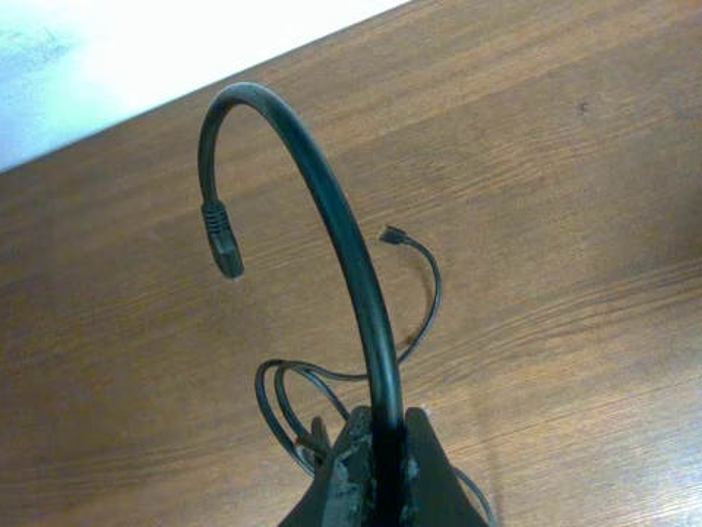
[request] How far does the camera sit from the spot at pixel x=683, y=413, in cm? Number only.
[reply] 40.3
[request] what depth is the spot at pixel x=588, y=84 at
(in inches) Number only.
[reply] 18.8
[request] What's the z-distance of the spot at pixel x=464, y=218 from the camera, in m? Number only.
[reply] 0.487
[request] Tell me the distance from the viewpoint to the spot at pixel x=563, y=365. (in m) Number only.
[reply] 0.437
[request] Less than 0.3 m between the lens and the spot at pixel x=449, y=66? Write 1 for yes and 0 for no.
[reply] 0
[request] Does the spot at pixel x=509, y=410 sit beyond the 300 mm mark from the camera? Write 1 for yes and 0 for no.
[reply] 1
